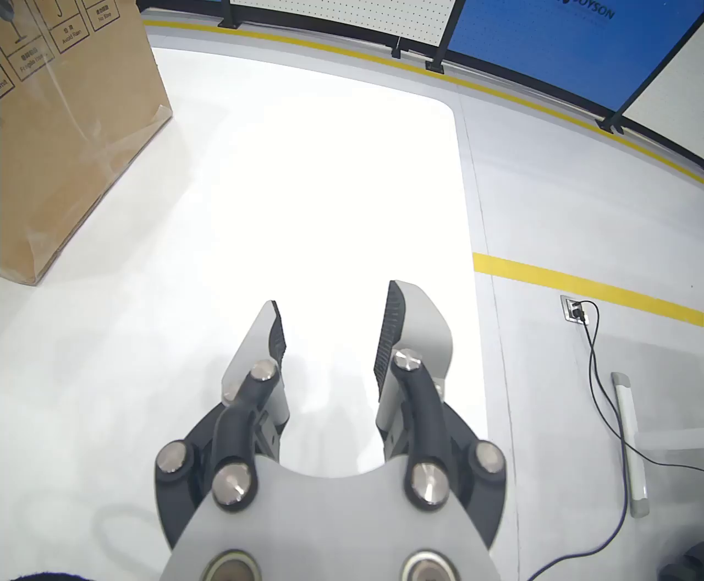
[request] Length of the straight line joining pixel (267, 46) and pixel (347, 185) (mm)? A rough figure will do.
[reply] 2061
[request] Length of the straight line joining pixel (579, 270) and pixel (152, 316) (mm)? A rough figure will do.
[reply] 1642
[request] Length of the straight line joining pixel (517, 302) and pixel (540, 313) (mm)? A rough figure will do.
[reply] 107
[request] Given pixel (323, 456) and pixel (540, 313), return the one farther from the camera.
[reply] pixel (540, 313)
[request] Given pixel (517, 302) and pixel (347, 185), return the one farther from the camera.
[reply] pixel (517, 302)
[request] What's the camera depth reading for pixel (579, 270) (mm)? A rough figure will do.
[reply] 1224
